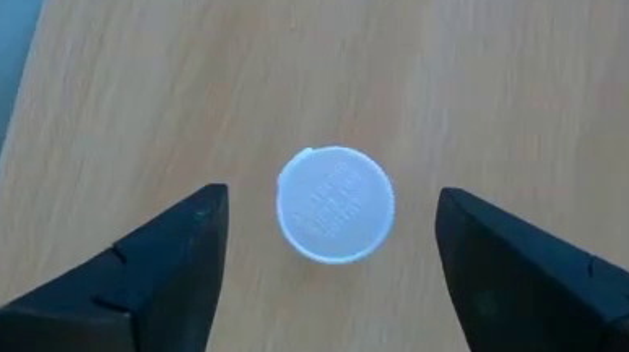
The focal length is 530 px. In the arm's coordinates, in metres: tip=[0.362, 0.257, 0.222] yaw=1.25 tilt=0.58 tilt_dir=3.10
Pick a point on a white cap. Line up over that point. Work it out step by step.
White cap: at (334, 205)
Where the gripper would land: (339, 212)
Error right in the image ≈ -0.002 m
Error up in the image ≈ 0.002 m
Image right, in the arm's axes = (cos(yaw), sin(yaw)) = (cos(1.25), sin(1.25)) = (0.315, 0.949)
Image up, in the arm's axes = (-sin(yaw), cos(yaw)) = (-0.949, 0.315)
Move = error right · image right + error up · image up = -0.002 · (0.315, 0.949) + 0.002 · (-0.949, 0.315) = (-0.003, -0.001) m
Goal = tip + move = (0.362, 0.257) + (-0.003, -0.001) = (0.359, 0.256) m
Length of the move = √((-0.003)² + (-0.001)²) = 0.003 m
Lined up already (within 0.02 m)? 0.003 < 0.02, so yes
